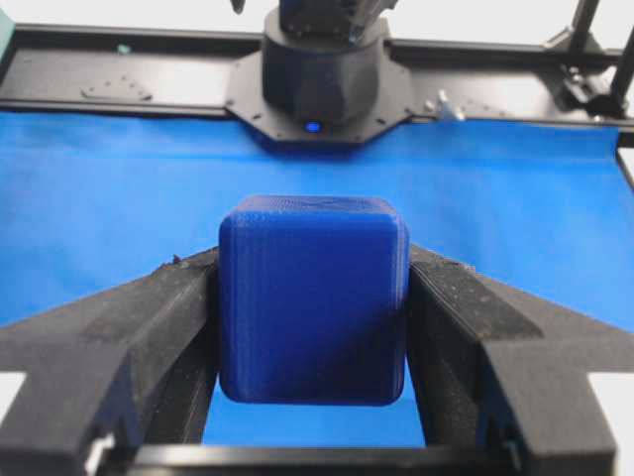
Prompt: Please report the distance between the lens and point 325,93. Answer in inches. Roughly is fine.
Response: 24in.

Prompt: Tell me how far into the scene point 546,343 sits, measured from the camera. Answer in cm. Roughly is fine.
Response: 9cm.

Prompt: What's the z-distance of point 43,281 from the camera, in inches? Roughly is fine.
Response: 20in.

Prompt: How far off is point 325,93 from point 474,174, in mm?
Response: 165mm.

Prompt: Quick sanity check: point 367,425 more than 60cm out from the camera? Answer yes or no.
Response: No.

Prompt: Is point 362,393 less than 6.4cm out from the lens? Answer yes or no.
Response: No.

